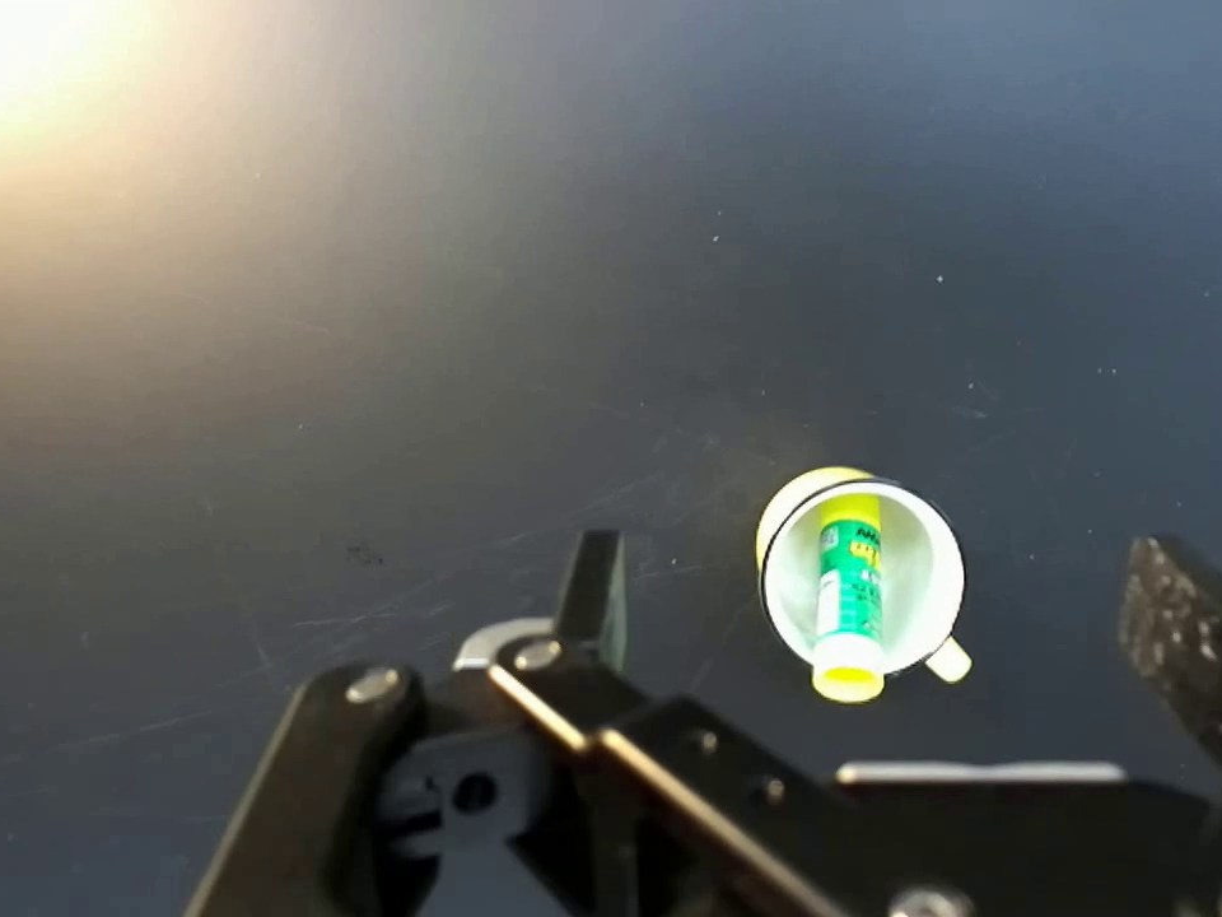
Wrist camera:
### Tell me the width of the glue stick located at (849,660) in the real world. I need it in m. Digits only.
0.028

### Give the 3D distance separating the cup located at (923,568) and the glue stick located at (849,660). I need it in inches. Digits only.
2.8

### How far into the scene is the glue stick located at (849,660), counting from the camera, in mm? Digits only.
403

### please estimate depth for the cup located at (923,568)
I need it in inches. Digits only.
17.7

